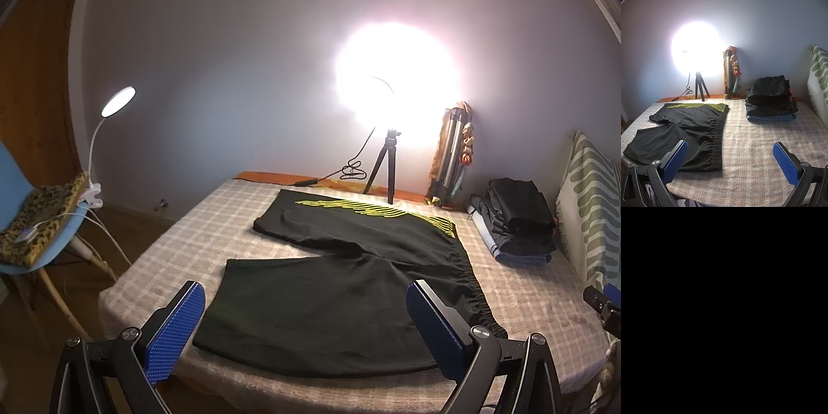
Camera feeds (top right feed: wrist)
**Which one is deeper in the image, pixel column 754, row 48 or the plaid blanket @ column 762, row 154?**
Pixel column 754, row 48 is further away.

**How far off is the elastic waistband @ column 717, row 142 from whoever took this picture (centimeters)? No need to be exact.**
32 cm from the camera.

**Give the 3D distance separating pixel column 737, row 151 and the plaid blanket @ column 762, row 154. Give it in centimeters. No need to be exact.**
Looks like 8 cm.

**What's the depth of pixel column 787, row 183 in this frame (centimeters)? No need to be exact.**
17 cm or so.

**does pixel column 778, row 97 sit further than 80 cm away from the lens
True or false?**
False.

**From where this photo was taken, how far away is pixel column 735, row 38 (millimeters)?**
Pixel column 735, row 38 sits about 522 mm away.

